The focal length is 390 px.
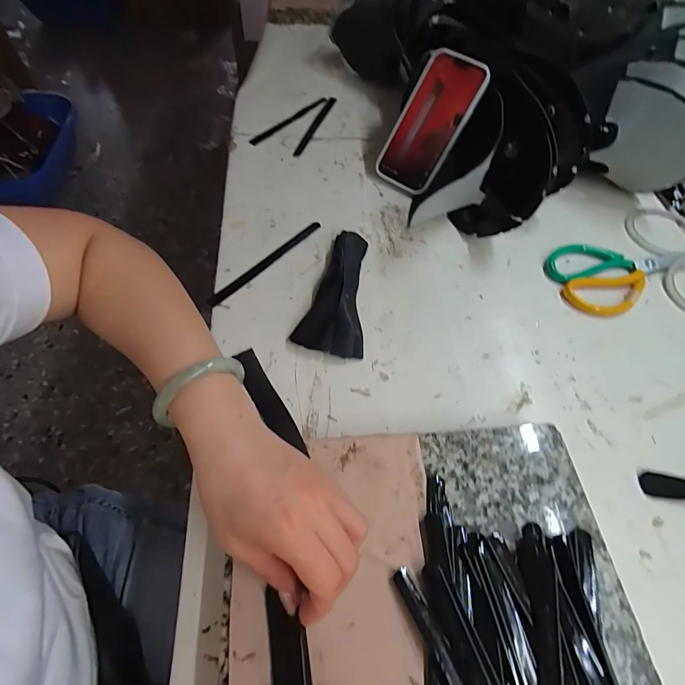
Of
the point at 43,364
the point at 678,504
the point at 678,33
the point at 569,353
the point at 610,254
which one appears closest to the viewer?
the point at 678,504

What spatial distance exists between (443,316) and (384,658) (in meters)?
0.299

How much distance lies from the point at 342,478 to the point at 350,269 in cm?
22.7

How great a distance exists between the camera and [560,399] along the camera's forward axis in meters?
0.377

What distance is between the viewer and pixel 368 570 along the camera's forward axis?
0.270 metres

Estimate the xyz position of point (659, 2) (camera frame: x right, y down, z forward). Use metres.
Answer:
(0.450, -0.483, 0.547)

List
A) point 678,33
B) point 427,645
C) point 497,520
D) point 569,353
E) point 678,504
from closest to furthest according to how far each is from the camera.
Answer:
point 427,645 < point 497,520 < point 678,504 < point 569,353 < point 678,33

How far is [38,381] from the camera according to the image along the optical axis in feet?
3.616

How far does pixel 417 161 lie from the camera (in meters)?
0.504

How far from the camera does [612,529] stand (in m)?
0.316

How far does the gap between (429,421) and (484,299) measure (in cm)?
16.6

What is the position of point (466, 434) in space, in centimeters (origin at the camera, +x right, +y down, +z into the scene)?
(10.6, 7.8, 32.8)

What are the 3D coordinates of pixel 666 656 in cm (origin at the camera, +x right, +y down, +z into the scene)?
(23.0, 22.3, 27.3)

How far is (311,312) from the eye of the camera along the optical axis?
0.406 meters

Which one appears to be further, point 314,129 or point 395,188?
point 314,129

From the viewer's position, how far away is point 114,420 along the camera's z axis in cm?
105.3

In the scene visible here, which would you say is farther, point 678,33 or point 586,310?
point 678,33

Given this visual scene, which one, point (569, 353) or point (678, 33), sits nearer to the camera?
point (569, 353)

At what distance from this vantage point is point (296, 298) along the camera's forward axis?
0.427 metres

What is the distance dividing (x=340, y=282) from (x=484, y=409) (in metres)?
0.196

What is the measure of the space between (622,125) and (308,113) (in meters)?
0.443

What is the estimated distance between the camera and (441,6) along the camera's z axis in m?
0.596

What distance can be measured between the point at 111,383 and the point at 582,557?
117.9cm
